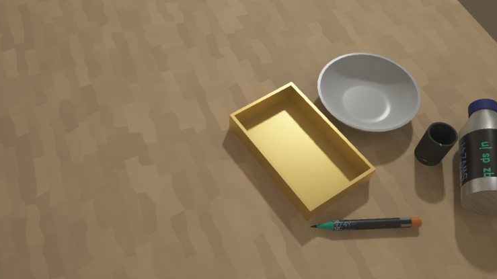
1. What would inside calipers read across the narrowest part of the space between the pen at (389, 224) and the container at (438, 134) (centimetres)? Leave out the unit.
7.0
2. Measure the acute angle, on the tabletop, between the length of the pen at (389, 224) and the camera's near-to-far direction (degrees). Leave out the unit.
82
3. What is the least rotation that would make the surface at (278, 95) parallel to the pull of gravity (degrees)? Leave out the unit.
1
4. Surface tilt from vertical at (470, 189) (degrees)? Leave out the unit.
23
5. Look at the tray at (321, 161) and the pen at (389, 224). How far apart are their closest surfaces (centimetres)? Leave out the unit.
0.8
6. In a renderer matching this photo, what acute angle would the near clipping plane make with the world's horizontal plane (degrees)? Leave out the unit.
34
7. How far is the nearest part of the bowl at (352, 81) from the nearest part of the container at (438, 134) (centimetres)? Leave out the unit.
2.1
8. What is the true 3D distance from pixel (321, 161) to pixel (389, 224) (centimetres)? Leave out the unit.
9.8
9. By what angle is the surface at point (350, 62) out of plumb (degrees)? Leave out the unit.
36
